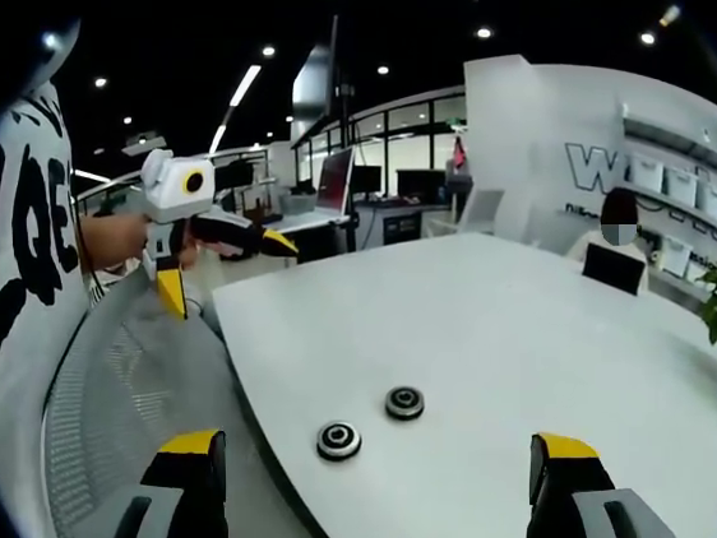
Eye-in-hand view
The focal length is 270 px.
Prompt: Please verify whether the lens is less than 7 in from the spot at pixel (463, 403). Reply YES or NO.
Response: NO.

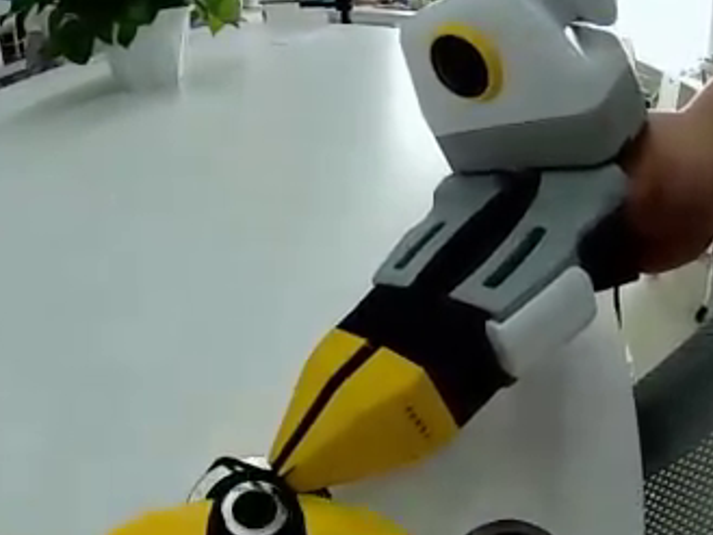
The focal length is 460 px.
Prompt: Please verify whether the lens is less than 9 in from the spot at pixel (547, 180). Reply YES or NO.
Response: YES.

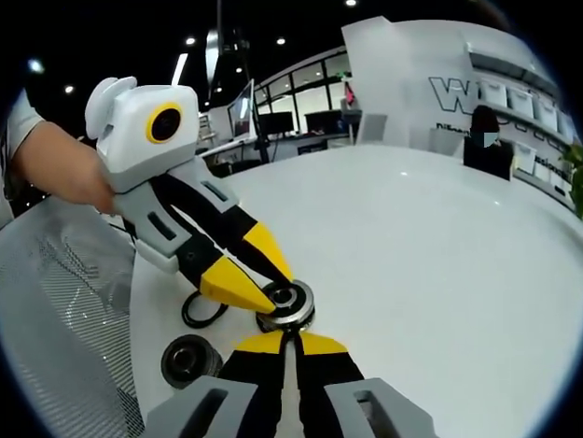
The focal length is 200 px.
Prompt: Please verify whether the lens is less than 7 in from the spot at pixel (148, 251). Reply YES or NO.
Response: YES.

